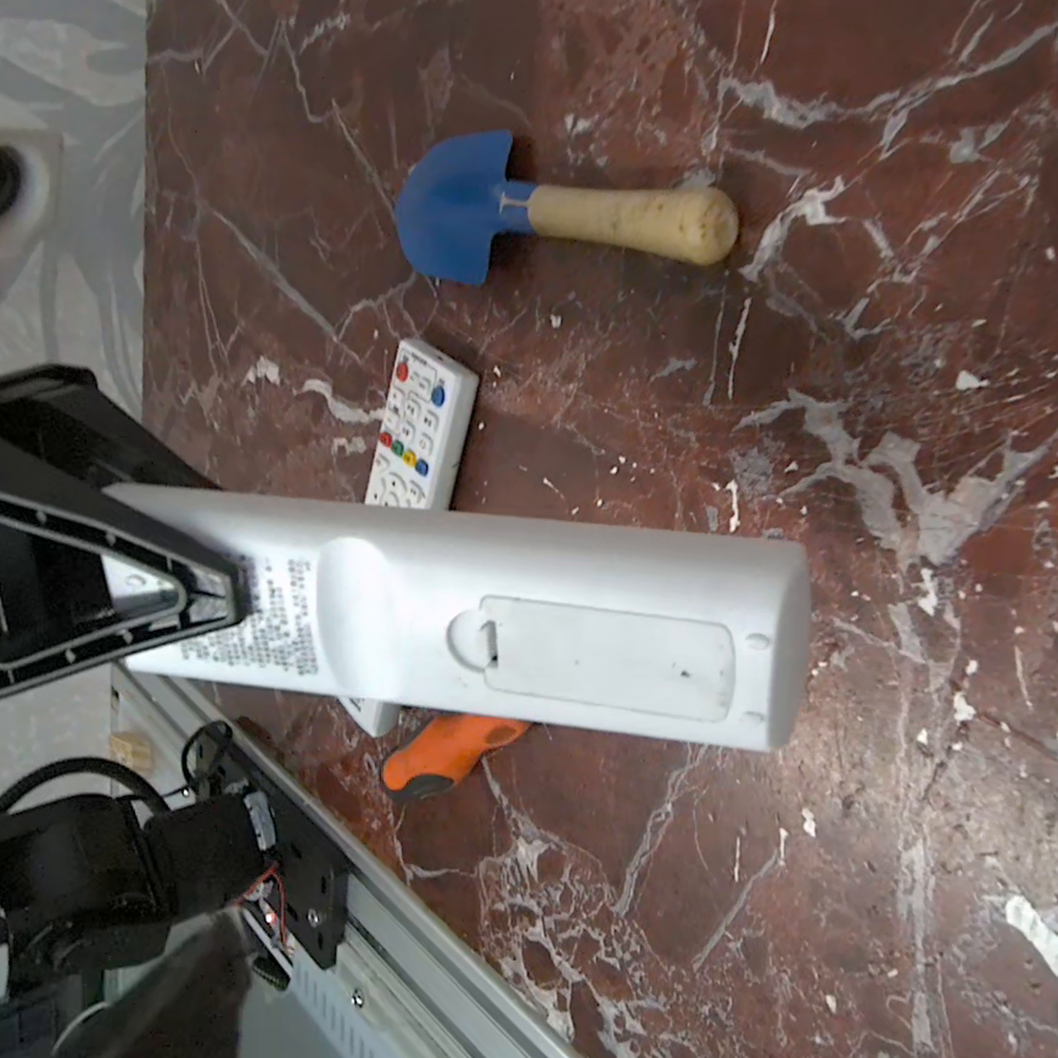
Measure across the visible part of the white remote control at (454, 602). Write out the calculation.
Actual size ~ 4.6 cm
Endpoints: (445, 710), (463, 513)
Size in the image = sqrt((463 - 445)**2 + (710 - 513)**2) = 198 px
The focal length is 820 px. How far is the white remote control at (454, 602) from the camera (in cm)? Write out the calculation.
Distance = focal length * actual size / size in the image = 820 * 4.6 / 198 = 19.1 cm
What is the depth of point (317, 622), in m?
0.20
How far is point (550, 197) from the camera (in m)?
0.31
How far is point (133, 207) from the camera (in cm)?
69.2
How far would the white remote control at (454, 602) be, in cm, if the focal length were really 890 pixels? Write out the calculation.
Distance = focal length * actual size / size in the image = 890 * 4.6 / 198 = 20.7 cm
